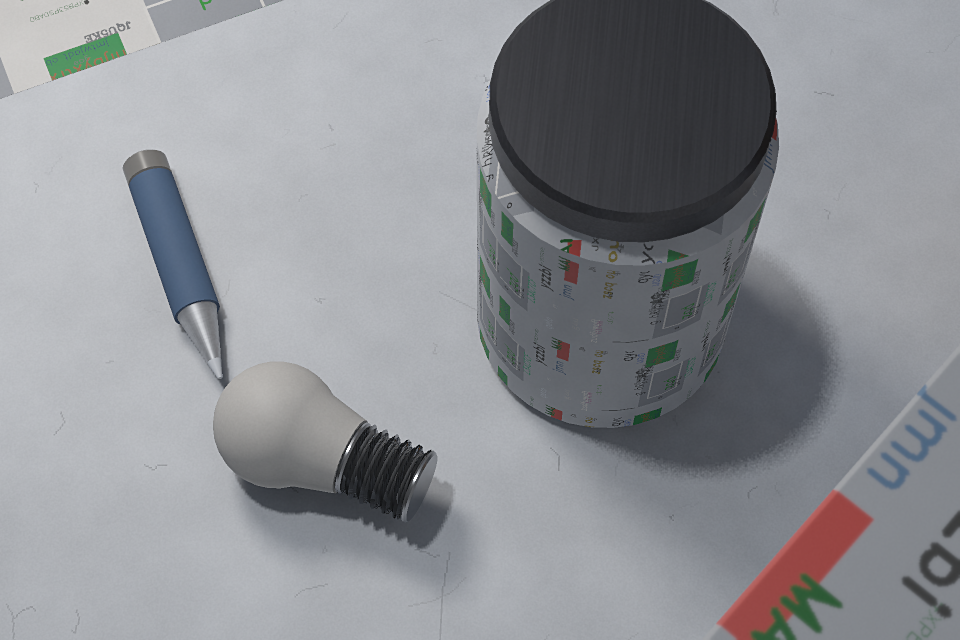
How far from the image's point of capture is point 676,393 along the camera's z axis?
57.6cm

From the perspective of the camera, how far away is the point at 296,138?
0.64 meters

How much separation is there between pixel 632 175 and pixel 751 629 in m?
0.24

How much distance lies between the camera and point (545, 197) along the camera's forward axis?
470mm

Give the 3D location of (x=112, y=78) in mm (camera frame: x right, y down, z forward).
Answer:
(-140, -92, 655)

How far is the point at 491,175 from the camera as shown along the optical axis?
491mm

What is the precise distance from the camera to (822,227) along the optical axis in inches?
24.68

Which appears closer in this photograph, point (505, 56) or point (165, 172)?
point (505, 56)

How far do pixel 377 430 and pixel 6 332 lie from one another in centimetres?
14.4

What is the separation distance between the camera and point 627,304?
0.50 m

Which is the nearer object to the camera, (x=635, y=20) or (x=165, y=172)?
(x=635, y=20)

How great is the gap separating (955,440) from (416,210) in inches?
15.46

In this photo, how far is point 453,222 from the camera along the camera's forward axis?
62.8 cm

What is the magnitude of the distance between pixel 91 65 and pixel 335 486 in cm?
20.8

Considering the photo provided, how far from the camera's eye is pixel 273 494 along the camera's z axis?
581mm

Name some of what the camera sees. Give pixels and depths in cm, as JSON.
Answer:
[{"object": "bulb", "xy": [315, 441], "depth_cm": 55.2}]

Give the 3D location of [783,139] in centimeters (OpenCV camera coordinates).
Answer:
(11.4, -6.8, 64.3)
